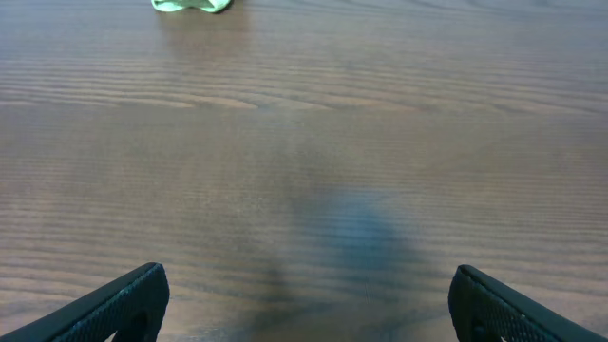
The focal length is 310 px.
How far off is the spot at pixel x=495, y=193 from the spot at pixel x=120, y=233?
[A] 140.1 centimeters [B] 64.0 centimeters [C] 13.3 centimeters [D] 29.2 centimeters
D
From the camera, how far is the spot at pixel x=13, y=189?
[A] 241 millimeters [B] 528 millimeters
A
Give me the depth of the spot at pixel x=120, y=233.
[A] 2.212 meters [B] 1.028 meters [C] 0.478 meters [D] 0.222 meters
D
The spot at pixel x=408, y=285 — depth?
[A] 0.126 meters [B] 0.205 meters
B
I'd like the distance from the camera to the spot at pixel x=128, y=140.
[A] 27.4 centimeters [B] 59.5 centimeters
A
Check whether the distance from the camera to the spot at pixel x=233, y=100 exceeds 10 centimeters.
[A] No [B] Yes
B
